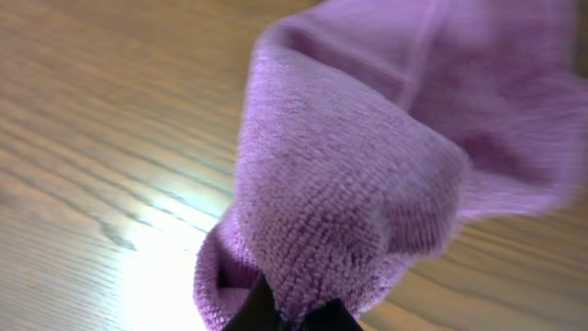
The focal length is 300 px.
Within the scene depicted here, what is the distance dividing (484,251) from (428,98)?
0.104 meters

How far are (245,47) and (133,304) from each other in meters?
0.193

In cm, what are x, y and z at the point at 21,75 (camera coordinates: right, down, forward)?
(-18.1, -5.9, 19.9)

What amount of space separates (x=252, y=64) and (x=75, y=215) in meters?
0.160

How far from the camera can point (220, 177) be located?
0.644 ft

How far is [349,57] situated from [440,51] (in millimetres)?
54

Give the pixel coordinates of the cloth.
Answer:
(368, 175)

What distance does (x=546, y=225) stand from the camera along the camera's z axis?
18.6cm

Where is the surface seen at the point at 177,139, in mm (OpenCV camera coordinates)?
(-75, -16, 196)

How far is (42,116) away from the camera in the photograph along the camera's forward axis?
200 mm

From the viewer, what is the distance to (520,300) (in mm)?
191

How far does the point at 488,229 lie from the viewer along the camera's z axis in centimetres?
18.8

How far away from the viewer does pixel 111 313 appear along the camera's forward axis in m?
0.210

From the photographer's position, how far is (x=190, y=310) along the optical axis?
0.677ft

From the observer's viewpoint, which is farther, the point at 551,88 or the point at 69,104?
the point at 69,104

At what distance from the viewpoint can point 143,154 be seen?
0.651 feet

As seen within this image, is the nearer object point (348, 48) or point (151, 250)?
point (348, 48)
